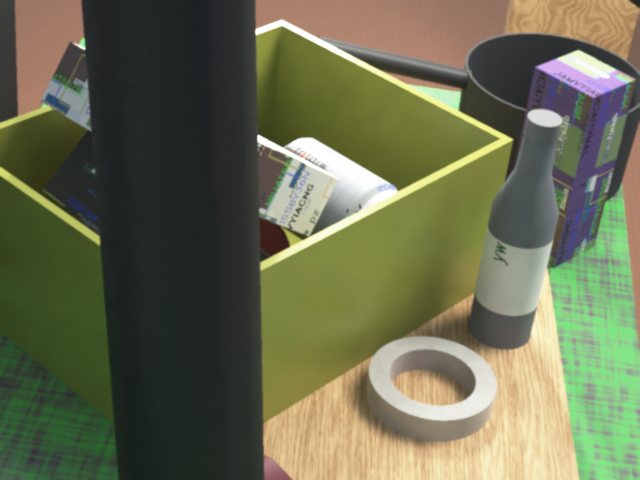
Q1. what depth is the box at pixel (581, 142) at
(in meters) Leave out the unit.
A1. 1.34

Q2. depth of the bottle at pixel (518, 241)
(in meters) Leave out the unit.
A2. 1.23

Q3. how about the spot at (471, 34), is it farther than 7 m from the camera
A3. No

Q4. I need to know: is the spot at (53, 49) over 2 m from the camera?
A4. Yes

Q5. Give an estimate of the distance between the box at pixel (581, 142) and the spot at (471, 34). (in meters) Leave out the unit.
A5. 2.02

